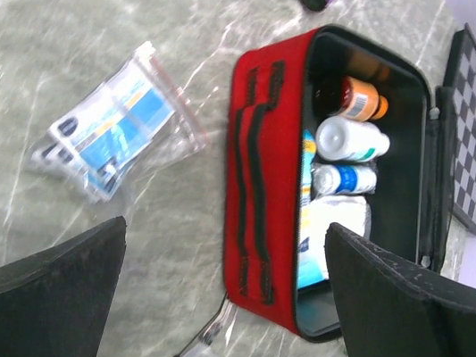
What's the depth to the kit at (278, 76)?
[a] 0.266 m
[b] 0.491 m
[c] 0.907 m
[d] 1.672 m
[a]
gripper to the white bottle at (343, 138): go left or go right?
[a] right
[b] left
[a]
Determine the axial distance between the fingertips and the white bottle at (343, 138).
[a] 0.120 m
[b] 0.186 m
[b]
hmm, the kit at (278, 76)... left of my hand or right?
[a] right
[b] left
[a]
